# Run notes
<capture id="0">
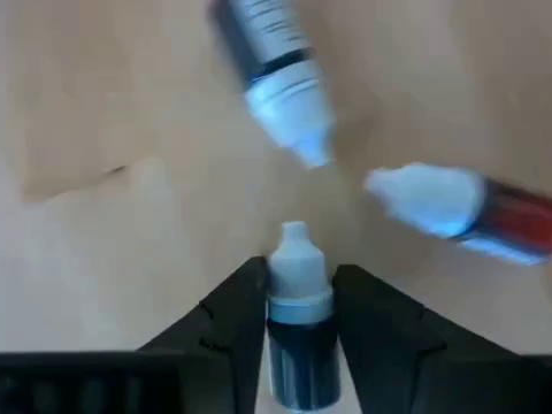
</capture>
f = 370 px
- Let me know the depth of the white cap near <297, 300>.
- 9.1 cm
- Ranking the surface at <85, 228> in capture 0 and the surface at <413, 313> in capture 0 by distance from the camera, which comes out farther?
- the surface at <85, 228> in capture 0
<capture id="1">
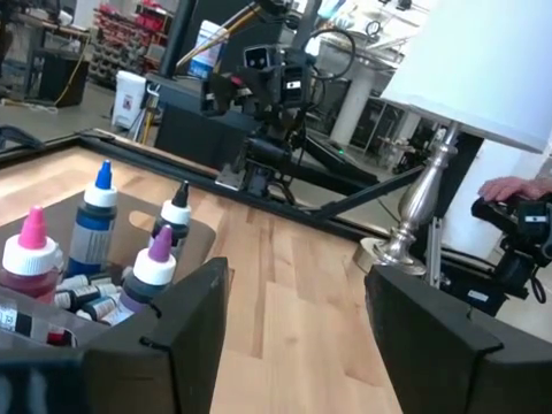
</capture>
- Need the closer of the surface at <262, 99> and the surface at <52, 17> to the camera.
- the surface at <262, 99>
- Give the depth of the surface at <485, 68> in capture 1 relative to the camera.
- 46.7 cm
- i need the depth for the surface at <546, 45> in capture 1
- 45.4 cm
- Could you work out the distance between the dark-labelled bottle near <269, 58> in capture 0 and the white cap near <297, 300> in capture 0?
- 5.9 cm
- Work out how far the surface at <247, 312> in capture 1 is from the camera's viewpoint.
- 34.6 cm
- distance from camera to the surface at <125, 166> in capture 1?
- 53.0 cm
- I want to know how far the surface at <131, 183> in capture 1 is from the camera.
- 48.3 cm
